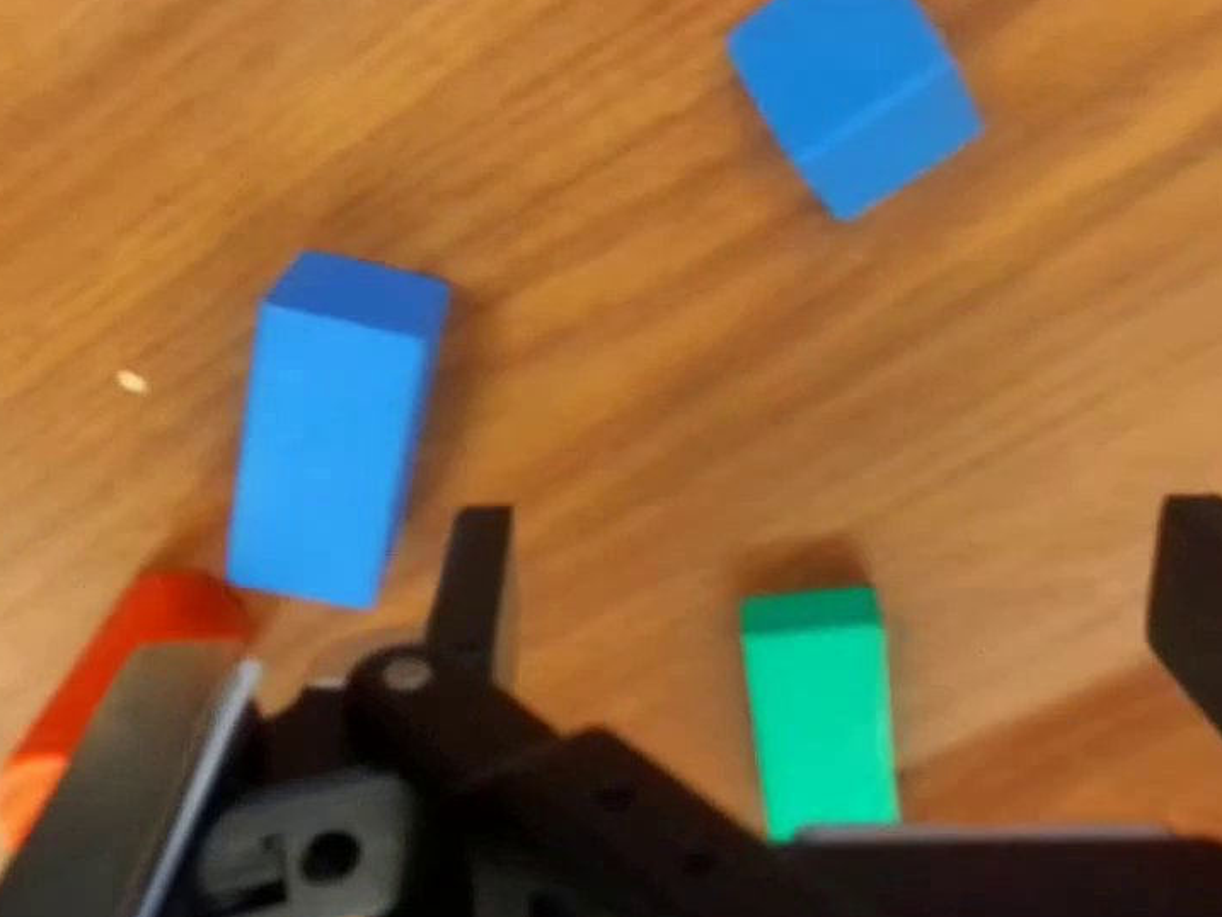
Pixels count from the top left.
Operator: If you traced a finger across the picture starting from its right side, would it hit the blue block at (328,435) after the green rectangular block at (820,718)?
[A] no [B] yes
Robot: B
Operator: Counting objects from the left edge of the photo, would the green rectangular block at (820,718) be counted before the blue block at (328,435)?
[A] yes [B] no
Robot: B
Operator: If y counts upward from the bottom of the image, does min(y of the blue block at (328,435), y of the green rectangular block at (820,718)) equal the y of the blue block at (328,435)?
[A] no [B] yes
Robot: A
